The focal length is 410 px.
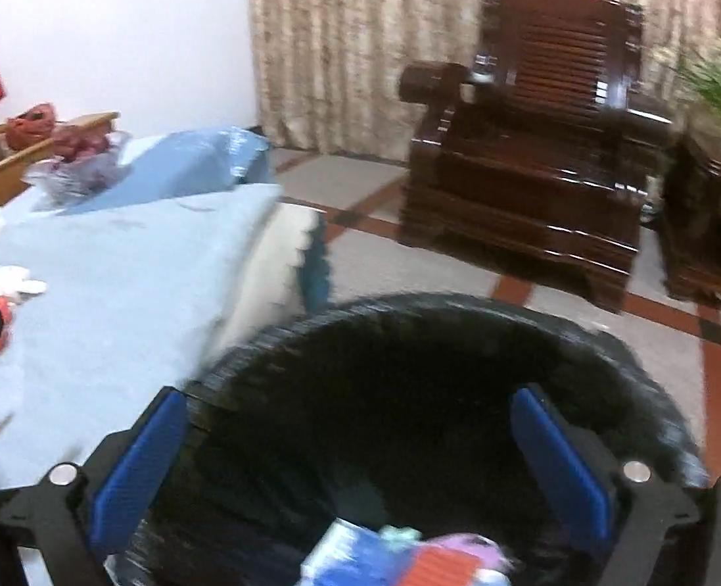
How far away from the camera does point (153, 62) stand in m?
1.736

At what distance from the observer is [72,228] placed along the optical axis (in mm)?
513

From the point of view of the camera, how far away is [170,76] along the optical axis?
1.864 m

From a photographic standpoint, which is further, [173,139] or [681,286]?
[681,286]

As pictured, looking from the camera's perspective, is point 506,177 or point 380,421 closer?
point 380,421

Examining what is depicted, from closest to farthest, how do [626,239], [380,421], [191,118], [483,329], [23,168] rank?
[483,329]
[380,421]
[626,239]
[23,168]
[191,118]

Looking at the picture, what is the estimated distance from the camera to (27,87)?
1.187m

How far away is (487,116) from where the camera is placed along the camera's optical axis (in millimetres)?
1518

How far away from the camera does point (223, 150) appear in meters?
0.954

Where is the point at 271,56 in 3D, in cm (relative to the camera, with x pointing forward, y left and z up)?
(225.6, 57.4, 152.5)

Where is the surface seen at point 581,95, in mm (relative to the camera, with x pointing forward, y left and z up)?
(1294, -889, 772)

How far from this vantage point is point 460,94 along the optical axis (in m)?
1.220

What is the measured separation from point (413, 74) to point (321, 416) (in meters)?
1.136

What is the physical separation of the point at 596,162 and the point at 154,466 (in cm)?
141.7

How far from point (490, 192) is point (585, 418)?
1.011 metres

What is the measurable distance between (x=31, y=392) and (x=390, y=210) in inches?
61.12

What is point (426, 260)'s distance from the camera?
1.358 m

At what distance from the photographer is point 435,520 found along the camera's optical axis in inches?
14.19

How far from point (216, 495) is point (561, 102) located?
1.694 metres

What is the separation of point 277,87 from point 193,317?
2.476 meters

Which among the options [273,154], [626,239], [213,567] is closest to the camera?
[213,567]

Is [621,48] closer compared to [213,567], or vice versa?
[213,567]

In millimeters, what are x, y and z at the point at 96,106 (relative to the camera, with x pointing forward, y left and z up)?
(1559, 1329, 927)
